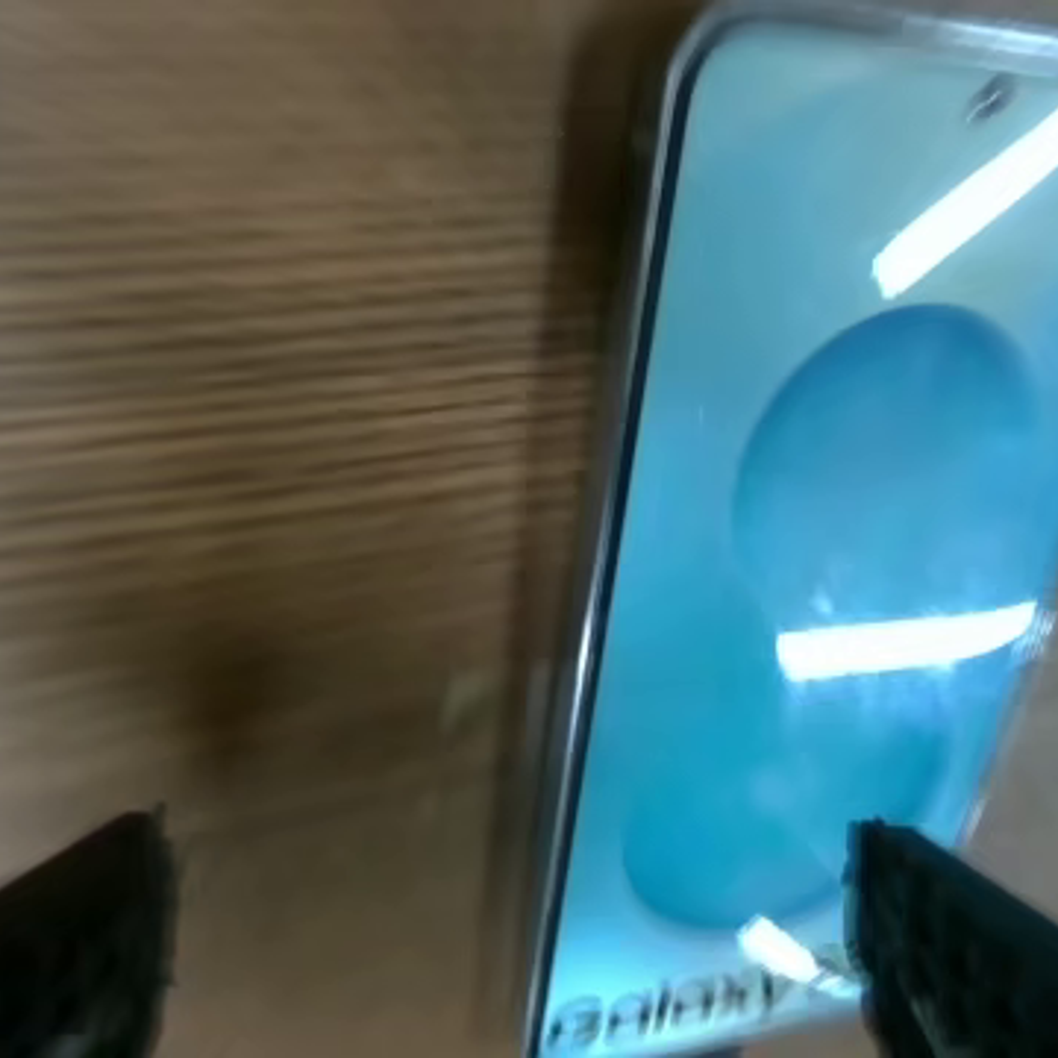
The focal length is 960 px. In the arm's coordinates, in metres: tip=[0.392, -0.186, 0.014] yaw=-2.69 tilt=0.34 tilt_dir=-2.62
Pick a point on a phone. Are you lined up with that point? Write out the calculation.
Phone: pixel (933, 177)
Going straight down, the gripper lands at: (454, 727)
Gap right in the image ≈ 0.048 m
Gap up in the image ≈ 0.063 m
Image right, in the arm's axes = (cos(yaw), sin(yaw)) = (cos(-2.69), sin(-2.69)) = (-0.900, -0.436)
Image up, in the arm's axes = (-sin(yaw), cos(yaw)) = (0.436, -0.900)
Move = gap right · image right + gap up · image up = 0.048 · (-0.900, -0.436) + 0.063 · (0.436, -0.900) = (-0.016, -0.078) m
Target = tip + move = (0.392, -0.186) + (-0.016, -0.078) = (0.376, -0.264) m
Length of the move = √((-0.016)² + (-0.078)²) = 0.080 m
Lined up (within 0.02 m)? 0.080 ≥ 0.02, so no
